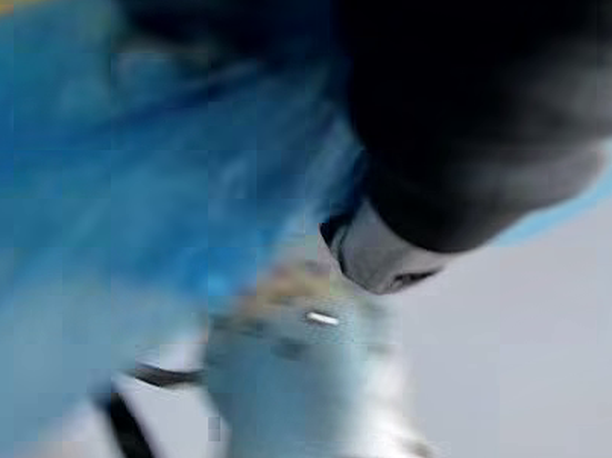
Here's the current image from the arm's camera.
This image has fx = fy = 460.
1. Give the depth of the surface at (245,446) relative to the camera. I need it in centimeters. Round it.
Around 16 centimeters.
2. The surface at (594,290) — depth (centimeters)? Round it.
Roughly 34 centimeters.
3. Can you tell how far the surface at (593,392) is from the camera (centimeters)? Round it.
I'd say 39 centimeters.
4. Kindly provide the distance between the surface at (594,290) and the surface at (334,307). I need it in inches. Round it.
I'd say 11 inches.
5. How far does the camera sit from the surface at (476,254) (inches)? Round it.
I'd say 14 inches.
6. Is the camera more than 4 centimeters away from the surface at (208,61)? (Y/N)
Y
